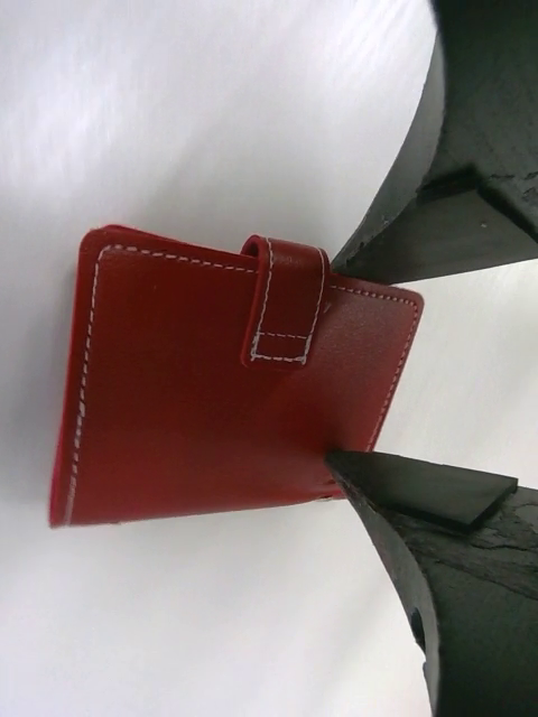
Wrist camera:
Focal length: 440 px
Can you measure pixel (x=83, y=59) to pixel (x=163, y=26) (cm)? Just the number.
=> 2.3
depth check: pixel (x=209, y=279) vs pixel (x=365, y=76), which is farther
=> pixel (x=365, y=76)
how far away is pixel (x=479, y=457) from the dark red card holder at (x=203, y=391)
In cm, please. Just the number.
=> 15.3
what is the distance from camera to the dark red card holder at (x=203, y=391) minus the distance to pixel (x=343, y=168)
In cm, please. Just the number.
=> -2.6
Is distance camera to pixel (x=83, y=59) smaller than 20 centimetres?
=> Yep.
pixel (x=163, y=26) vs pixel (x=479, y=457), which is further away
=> pixel (x=479, y=457)
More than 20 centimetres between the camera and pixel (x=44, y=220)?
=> Nope.
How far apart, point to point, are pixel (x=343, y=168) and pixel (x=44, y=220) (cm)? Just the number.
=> 9.1
